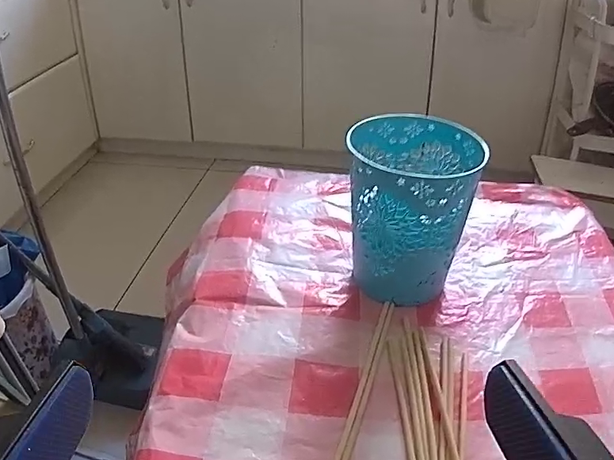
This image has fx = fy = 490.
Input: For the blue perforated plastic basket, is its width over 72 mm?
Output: yes
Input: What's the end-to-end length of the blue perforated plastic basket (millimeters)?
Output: 192 mm
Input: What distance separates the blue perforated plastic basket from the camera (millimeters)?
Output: 430 mm
